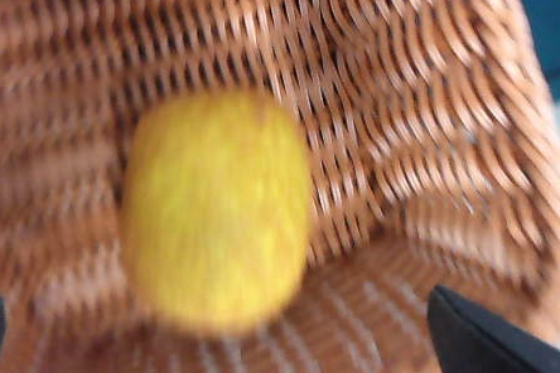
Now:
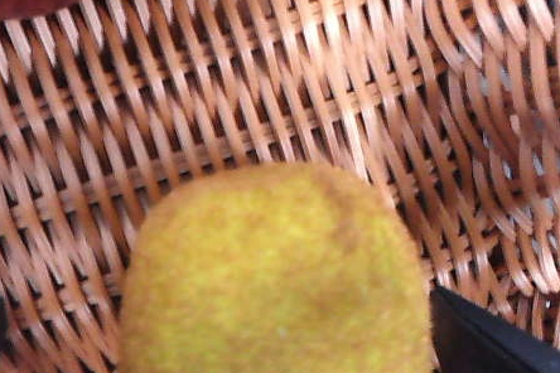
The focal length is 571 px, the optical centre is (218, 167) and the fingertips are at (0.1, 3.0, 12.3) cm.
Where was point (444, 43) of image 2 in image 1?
[333, 30]
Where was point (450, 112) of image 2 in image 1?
[339, 77]
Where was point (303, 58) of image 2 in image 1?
[243, 35]
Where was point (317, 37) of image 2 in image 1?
[252, 22]
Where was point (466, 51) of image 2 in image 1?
[346, 35]
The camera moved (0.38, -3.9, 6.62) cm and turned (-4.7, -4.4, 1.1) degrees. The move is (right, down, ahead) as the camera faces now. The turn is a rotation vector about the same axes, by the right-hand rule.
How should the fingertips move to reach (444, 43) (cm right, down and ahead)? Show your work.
Match in image 1: (333, 30)
Lens distortion: small
With the camera's turn undone = (333, 30) rotated by (4.7, 4.4, -1.1) degrees = (380, -27)
Disparity in y = -27 − 43 = -70 px
Pixels from centre = -27 − 167 = -194 px
Depth = (focal length × move down − pixels from centre × move ahead) ÷ disparity = (571 × (-3.9) − (-194) × 6.62) ÷ (-70) = (-2226.9 − (-1284.28)) ÷ (-70) = -942.62 ÷ (-70) = 13.5 cm
Right of the camera = (x − centre x) × depth ÷ focal length = (444 − 218) × 13.5 ÷ 571 = 5.3 cm
Down from the camera = (y − centre y) × depth ÷ focal length = (43 − 167) × 13.5 ÷ 571 = -2.9 cm
Offset = (right, down, depth) − fingertips = (5.3, -2.9, 13.5) − (0.1, 3.0, 12.3) = (5.2, -5.9, 1.2) cm
Between the fingers? no
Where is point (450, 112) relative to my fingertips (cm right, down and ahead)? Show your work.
Match in image 1: (339, 77)
Lens distortion: small
With the camera's turn undone = (339, 77) rotated by (4.7, 4.4, -1.1) degrees = (386, 23)
Disparity in y = 23 − 112 = -89 px
Pixels from centre = 23 − 167 = -144 px
Depth = (focal length × move down − pixels from centre × move ahead) ÷ disparity = (571 × (-3.9) − (-144) × 6.62) ÷ (-89) = (-2226.9 − (-953.28)) ÷ (-89) = -1273.62 ÷ (-89) = 14.3 cm
Right of the camera = (x − centre x) × depth ÷ focal length = (450 − 218) × 14.3 ÷ 571 = 5.8 cm
Down from the camera = (y − centre y) × depth ÷ focal length = (112 − 167) × 14.3 ÷ 571 = -1.4 cm
Offset = (right, down, depth) − fingertips = (5.8, -1.4, 14.3) − (0.1, 3.0, 12.3) = (5.7, -4.4, 2.0) cm
Between the fingers? no
